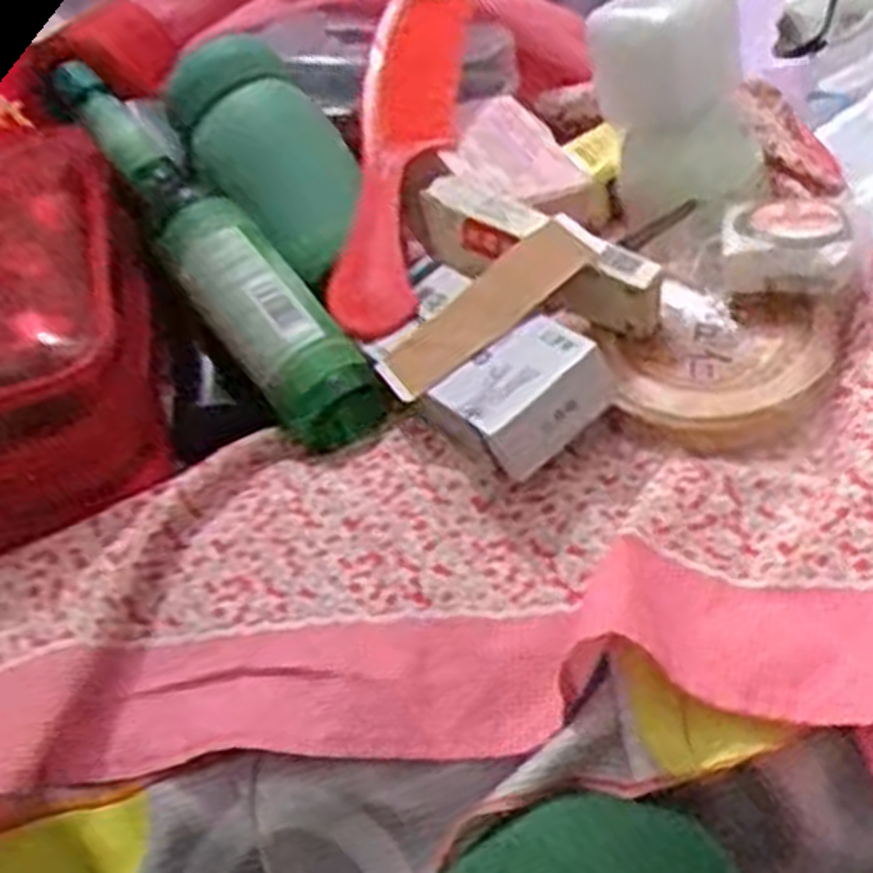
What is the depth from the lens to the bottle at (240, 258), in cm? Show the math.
Edges: (72, 62), (360, 440)
True span parallel to the image plane ≈ 24.1 cm
Span in pixels = sqrt((360 - 72)^2 + (440 - 62)^2) = 475 px
Focal length ≈ 1270 px
Distance = focal length * true span / span in pixels = 1270 * 24.1 / 475 = 64.4 cm
